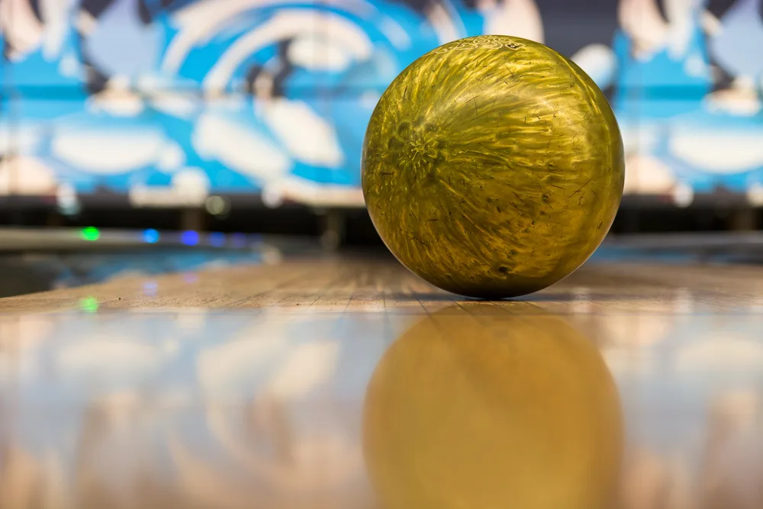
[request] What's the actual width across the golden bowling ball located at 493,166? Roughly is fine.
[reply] It measures about 22 cm.
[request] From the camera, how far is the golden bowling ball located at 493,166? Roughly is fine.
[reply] Maybe 92 cm.
